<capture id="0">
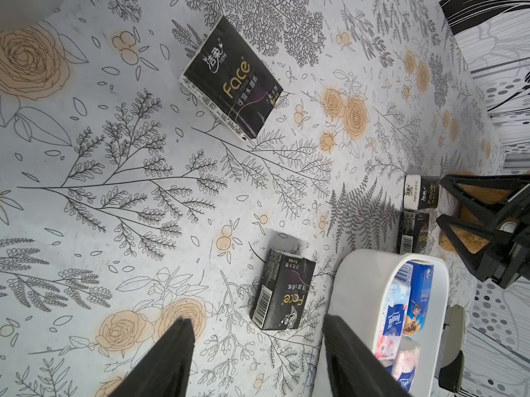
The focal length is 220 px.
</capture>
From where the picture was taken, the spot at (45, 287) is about 12.3 cm away.
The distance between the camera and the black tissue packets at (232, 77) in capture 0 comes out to 15.2 cm.
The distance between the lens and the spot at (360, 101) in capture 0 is 27.0 cm.
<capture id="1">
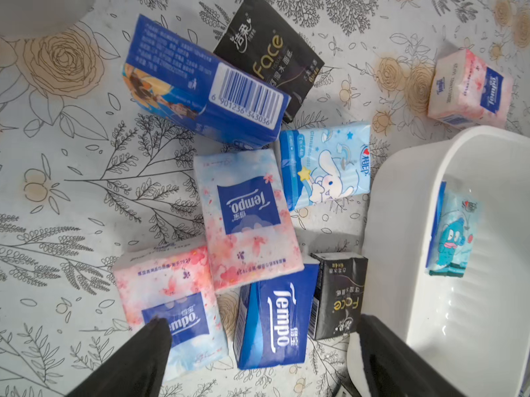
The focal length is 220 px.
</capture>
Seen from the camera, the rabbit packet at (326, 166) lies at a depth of 15.5 cm.
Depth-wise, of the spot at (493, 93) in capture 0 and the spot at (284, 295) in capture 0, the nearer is the spot at (284, 295) in capture 0.
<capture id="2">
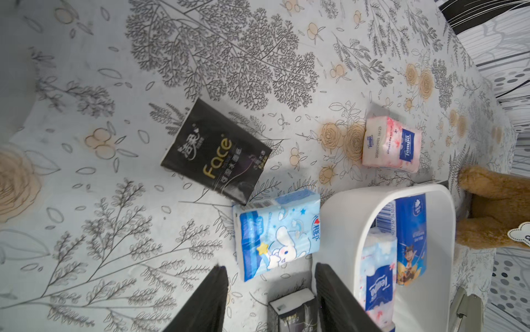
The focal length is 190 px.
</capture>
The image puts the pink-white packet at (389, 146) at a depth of 20.2 cm.
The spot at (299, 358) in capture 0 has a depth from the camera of 25.0 cm.
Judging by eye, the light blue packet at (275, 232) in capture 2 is 14.3 cm from the camera.
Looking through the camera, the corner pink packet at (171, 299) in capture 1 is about 12.6 cm away.
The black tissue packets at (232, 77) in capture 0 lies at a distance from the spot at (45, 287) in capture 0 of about 16.7 cm.
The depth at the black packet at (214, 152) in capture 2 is 12.2 cm.
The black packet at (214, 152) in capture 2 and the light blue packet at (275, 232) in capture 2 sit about 7.2 cm from each other.
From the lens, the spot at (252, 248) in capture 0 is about 20.2 cm away.
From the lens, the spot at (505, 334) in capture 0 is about 61.2 cm away.
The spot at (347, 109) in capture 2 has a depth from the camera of 20.9 cm.
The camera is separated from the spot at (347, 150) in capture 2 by 21.4 cm.
